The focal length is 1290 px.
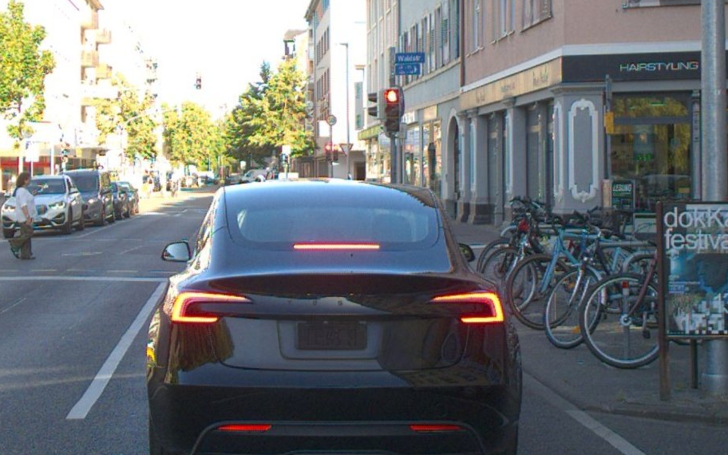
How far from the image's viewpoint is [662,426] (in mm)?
7916

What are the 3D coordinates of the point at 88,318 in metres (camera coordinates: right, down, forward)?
(-2.93, 0.92, 13.62)

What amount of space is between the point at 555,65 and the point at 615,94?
1513mm

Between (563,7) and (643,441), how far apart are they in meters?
21.1

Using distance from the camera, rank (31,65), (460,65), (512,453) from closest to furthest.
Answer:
(512,453) → (460,65) → (31,65)

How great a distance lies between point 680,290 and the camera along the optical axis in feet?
28.7

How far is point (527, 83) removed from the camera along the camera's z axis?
30.9 meters

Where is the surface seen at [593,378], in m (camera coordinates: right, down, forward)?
(1.67, 1.05, 9.60)

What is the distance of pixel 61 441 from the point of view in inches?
288

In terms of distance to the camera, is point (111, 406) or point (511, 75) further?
point (511, 75)

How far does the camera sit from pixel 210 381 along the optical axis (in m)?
5.69

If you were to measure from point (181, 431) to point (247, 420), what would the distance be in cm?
32

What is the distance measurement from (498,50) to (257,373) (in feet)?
97.2

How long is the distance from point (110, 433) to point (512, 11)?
26803 millimetres

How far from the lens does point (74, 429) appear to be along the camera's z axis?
7732 millimetres

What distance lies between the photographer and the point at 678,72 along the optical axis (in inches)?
1060

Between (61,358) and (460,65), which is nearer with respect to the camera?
(61,358)

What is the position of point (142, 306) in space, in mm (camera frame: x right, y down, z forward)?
(-2542, 865, 14730)

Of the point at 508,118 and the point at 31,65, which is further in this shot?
the point at 31,65

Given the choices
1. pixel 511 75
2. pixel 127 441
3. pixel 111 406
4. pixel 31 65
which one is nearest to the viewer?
pixel 127 441

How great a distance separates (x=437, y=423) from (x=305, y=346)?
665 millimetres

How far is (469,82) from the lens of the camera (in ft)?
128

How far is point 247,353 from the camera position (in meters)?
5.74
